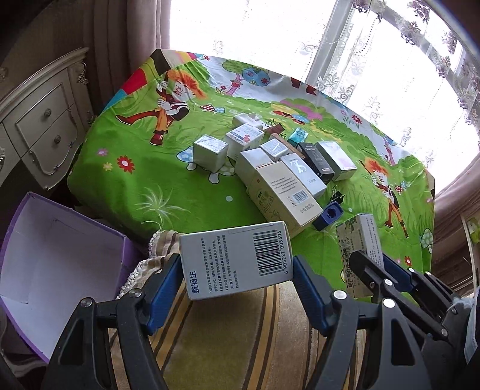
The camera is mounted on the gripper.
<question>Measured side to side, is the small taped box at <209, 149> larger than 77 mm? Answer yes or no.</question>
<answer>no</answer>
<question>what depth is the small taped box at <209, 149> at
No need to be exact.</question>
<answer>roughly 258 mm</answer>
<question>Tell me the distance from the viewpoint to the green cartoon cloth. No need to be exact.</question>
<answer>roughly 258 mm</answer>
